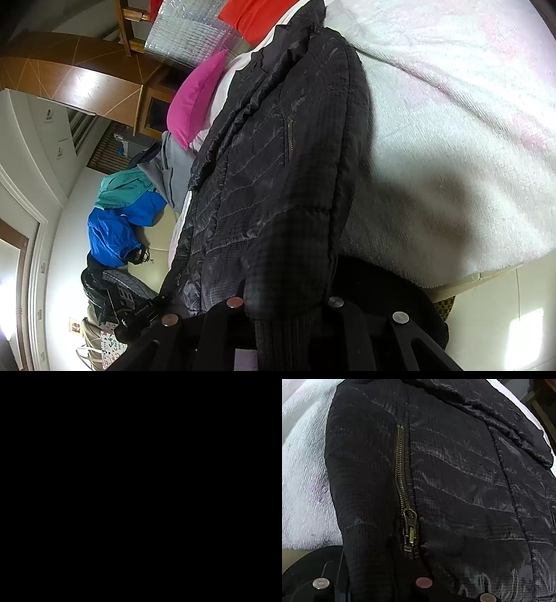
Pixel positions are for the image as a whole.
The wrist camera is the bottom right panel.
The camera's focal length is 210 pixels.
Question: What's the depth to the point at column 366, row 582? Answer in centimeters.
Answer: Approximately 7.8 cm.

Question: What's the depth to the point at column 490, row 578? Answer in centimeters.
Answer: Approximately 15.9 cm.

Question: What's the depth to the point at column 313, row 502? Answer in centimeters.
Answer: Approximately 15.0 cm.

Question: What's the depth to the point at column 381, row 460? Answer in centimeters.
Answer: Approximately 16.5 cm.

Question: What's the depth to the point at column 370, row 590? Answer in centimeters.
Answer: Approximately 7.6 cm.

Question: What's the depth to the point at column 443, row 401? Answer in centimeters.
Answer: Approximately 30.8 cm.

